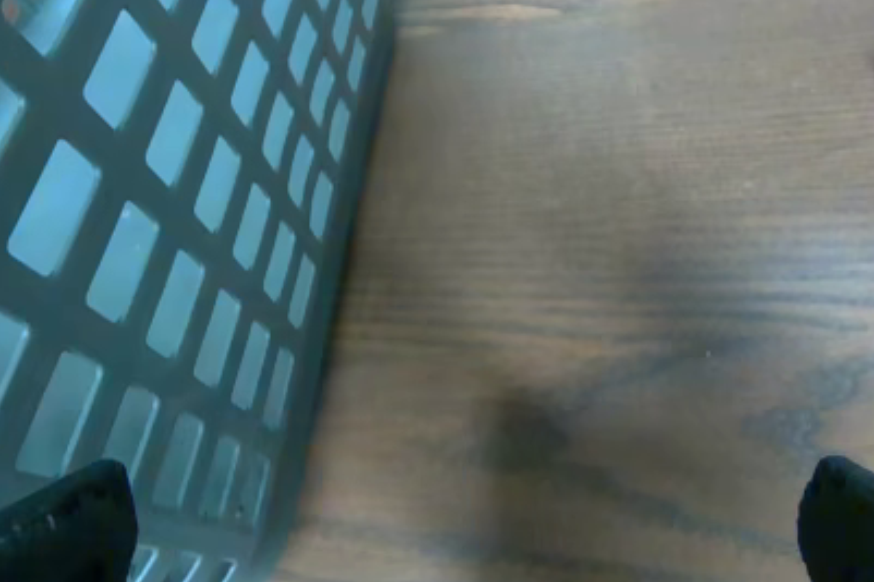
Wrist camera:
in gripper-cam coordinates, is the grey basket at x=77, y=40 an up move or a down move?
Up
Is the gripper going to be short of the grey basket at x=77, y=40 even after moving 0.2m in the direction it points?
No
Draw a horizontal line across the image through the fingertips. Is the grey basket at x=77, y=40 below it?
No
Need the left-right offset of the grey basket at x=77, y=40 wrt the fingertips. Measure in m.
Left by 0.074m
